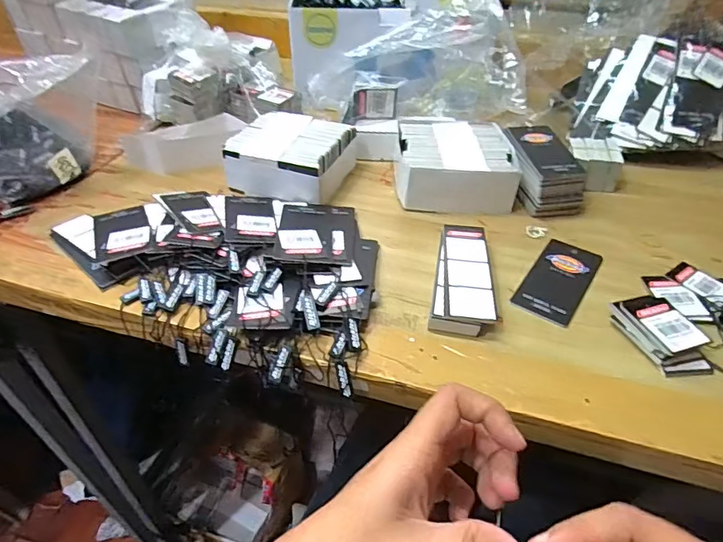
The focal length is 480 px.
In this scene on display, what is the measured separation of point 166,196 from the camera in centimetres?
49.6

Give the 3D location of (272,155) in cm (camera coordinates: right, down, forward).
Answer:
(-9.1, -11.8, 48.6)

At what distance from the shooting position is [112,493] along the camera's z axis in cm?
70.0

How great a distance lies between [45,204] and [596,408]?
21.81 inches

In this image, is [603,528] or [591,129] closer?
[603,528]

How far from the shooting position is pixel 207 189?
1.751 ft

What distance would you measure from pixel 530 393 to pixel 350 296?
15.2 cm

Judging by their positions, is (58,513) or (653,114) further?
(58,513)

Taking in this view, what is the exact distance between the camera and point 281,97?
593 mm

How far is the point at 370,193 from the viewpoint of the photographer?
532 mm

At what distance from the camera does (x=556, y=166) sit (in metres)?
0.488

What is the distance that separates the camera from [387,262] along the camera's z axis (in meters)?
0.444

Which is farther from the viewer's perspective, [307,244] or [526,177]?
[526,177]

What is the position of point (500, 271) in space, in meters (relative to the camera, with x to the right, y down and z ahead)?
(0.126, 0.000, 0.434)

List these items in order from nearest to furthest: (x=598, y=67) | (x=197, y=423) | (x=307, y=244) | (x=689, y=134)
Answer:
(x=307, y=244), (x=689, y=134), (x=598, y=67), (x=197, y=423)

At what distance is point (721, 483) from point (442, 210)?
31.7 cm

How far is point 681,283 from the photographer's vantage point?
0.418m

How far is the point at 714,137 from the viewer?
0.552 metres

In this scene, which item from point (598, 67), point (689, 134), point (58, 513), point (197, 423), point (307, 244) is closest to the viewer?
point (307, 244)

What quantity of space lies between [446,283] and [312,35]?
0.414 meters

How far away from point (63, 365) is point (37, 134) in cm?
26.9

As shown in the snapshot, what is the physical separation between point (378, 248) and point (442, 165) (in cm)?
11.0

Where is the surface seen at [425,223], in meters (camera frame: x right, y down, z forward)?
(0.066, -0.049, 0.497)
